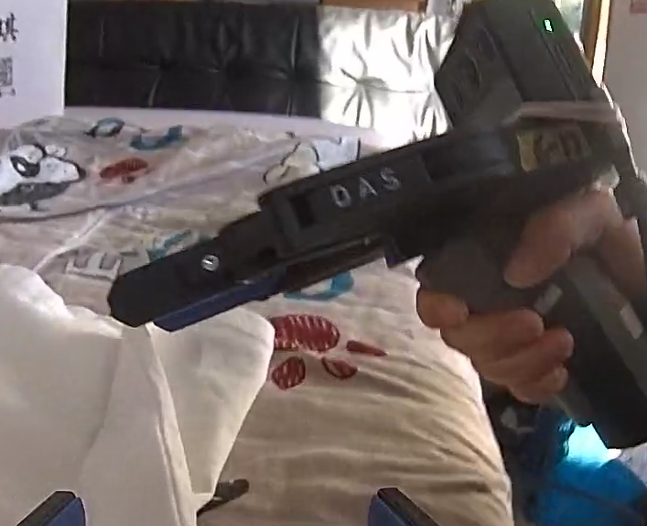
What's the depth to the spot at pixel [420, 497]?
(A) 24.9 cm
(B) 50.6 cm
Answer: A
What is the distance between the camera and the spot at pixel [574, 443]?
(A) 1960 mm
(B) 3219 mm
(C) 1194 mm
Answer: C
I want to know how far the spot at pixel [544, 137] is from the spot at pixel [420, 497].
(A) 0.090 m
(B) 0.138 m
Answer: B
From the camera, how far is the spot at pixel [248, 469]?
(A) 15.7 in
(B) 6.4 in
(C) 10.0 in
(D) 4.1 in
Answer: C
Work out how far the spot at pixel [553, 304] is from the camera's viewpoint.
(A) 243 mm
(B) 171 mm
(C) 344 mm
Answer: A
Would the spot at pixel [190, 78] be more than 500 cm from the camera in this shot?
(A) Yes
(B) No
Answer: B
